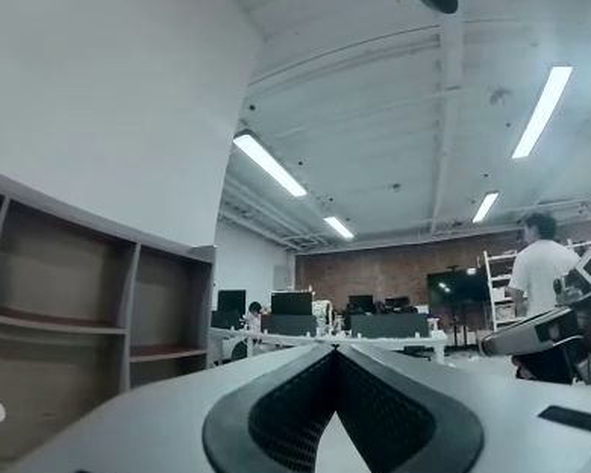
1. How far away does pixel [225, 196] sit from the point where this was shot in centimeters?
400 centimeters, roughly.
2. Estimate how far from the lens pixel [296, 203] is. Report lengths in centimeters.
Estimated at 414 centimeters.
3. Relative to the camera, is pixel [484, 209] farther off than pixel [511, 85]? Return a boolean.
True
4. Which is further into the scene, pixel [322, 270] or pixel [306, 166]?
That would be pixel [322, 270].
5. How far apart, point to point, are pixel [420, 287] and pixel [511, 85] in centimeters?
I get 408 centimeters.
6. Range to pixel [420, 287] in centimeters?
Looks like 441 centimeters.
